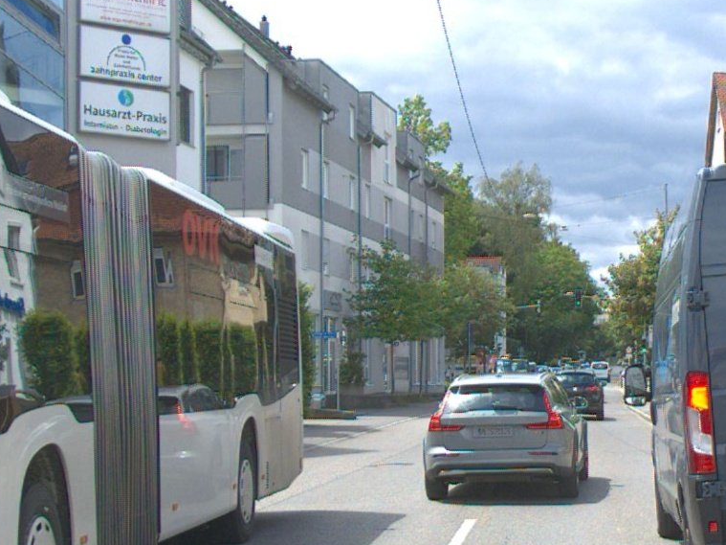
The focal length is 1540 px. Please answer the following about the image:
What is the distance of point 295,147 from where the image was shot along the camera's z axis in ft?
188

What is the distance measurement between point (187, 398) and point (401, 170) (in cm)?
6390

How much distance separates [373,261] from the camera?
6428 centimetres

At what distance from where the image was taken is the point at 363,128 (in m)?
67.0

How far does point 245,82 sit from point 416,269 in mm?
16836

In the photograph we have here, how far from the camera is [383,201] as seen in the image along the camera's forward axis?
71397 mm

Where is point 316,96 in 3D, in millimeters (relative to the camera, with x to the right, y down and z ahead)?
(-1645, -6117, 57726)

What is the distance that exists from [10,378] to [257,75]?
48.1 meters

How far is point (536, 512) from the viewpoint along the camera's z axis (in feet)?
53.4

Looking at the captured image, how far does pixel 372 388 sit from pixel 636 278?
665 inches

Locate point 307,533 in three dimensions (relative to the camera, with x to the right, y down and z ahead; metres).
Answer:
(-0.54, 2.39, 14.99)

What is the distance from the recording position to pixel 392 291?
63399 mm

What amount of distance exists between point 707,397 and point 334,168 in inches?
2094

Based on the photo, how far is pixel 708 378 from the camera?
9213 millimetres

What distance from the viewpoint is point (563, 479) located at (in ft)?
59.7

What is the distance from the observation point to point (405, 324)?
63.0 metres

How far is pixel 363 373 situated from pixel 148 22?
28639mm

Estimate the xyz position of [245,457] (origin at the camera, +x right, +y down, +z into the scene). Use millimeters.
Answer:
(-1055, 1586, 14120)
